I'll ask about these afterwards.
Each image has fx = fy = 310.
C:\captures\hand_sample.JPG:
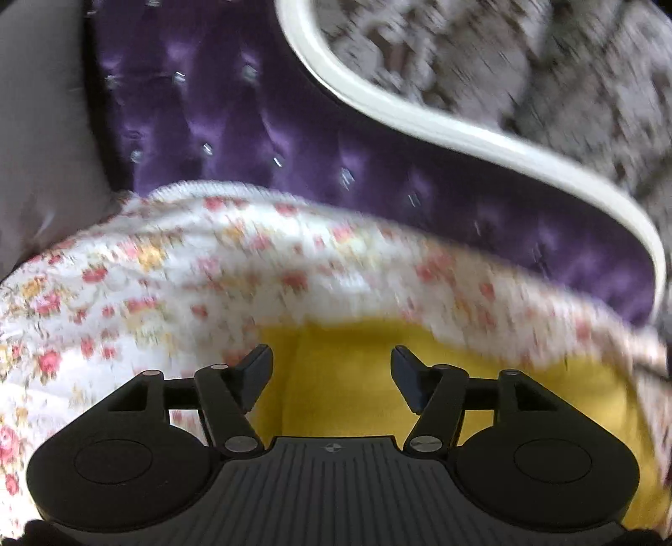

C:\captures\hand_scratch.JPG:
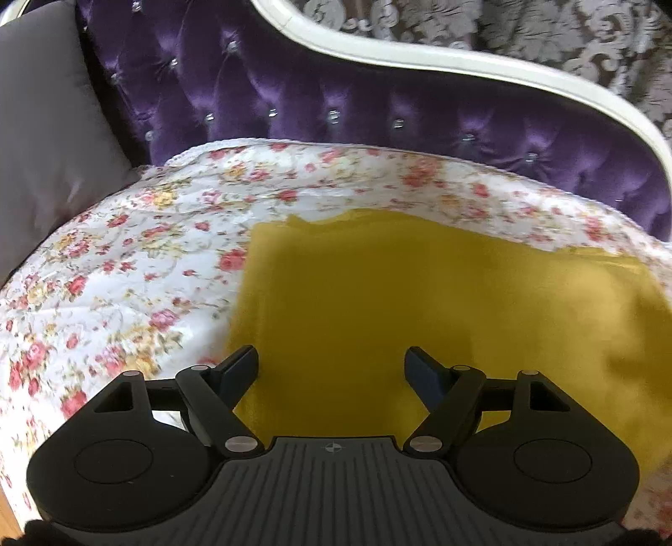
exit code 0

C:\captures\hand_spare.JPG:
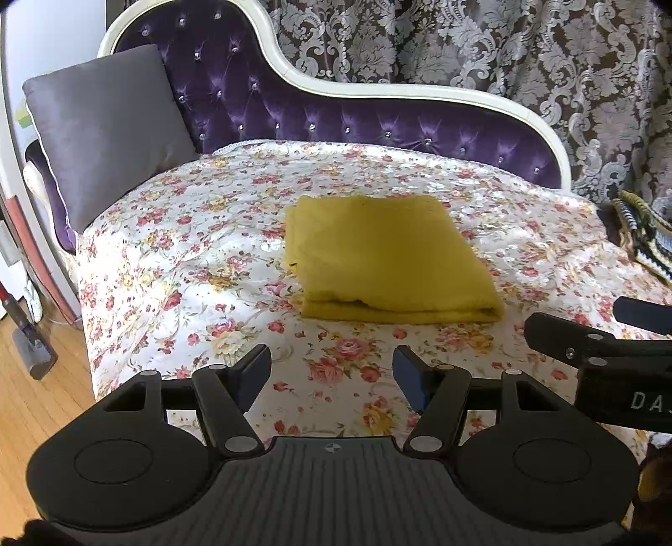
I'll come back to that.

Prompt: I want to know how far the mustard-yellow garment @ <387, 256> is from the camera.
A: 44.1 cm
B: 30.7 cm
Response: B

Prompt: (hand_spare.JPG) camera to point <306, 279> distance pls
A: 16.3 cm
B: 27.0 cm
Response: B

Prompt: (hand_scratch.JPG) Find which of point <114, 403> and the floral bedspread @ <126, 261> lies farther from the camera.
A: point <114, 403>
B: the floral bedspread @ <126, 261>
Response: B

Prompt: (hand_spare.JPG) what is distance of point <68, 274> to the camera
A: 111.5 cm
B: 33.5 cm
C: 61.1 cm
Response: C

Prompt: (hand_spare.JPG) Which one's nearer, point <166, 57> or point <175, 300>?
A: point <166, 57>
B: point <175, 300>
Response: B

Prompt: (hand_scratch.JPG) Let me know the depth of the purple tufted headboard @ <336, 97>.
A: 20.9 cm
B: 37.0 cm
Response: B

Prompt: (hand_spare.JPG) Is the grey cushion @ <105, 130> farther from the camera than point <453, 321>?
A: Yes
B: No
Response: A

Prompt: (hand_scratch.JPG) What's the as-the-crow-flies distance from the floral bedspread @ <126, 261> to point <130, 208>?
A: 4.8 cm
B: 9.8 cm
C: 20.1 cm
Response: B

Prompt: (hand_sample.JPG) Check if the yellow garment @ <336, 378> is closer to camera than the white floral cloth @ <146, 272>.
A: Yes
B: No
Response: A

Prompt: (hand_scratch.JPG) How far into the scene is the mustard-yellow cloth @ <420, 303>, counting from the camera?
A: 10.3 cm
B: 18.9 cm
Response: B

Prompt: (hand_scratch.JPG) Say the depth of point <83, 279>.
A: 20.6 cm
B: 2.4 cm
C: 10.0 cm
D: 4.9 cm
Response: A

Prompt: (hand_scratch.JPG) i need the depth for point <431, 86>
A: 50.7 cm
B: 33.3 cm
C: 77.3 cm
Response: B

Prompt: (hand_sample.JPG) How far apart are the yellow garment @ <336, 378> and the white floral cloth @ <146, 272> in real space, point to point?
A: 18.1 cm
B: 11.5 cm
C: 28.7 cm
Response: A

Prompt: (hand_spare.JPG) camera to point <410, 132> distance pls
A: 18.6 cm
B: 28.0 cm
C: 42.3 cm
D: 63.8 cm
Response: D

